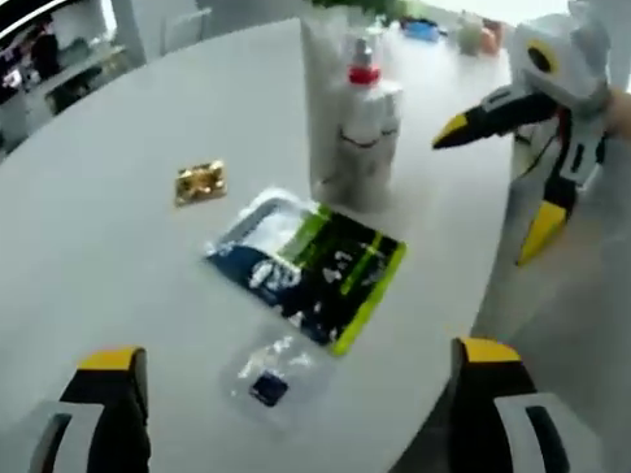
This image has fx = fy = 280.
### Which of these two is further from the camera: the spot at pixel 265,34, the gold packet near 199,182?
The spot at pixel 265,34

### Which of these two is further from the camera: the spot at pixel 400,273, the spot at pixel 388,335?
The spot at pixel 400,273

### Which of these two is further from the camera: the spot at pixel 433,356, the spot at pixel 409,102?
The spot at pixel 409,102

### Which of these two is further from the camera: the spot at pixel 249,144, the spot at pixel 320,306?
The spot at pixel 249,144

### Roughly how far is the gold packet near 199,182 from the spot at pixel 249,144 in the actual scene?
9.3 cm

